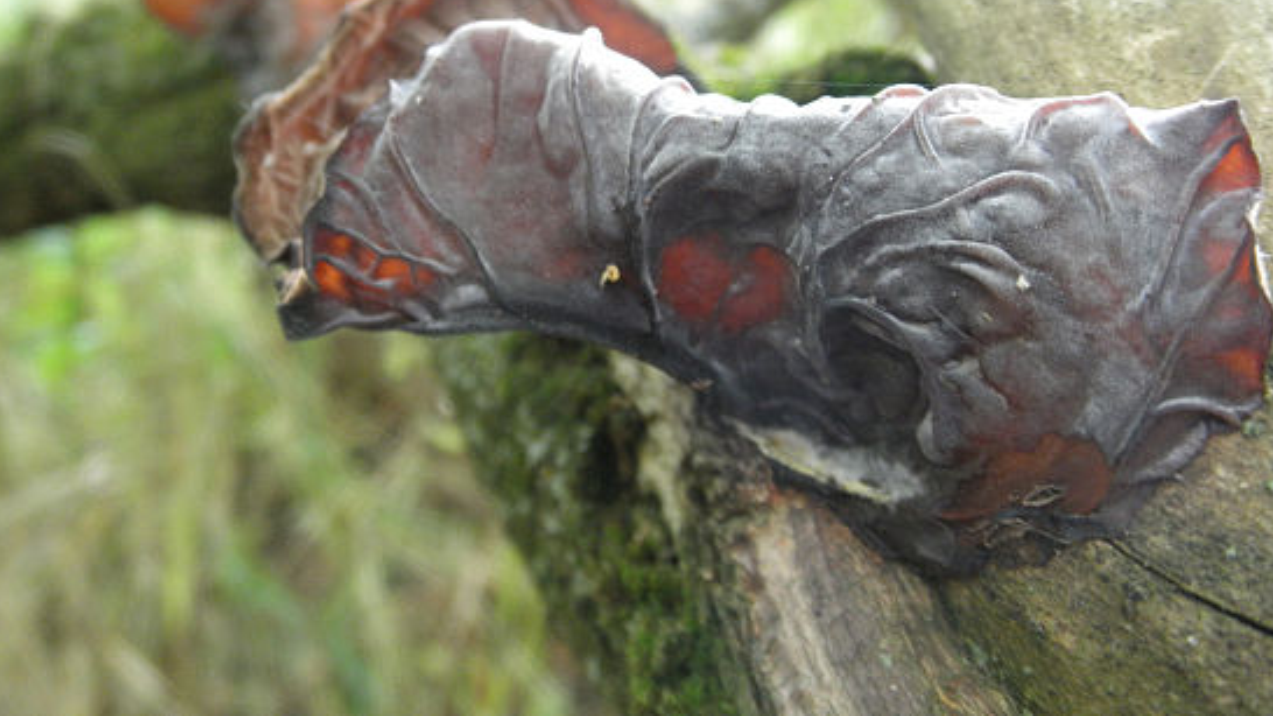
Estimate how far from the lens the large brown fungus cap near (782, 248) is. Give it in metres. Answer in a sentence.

The large brown fungus cap near (782, 248) sits about 0.100 m away.

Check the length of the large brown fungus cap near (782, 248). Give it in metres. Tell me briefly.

Probably 0.075 m.

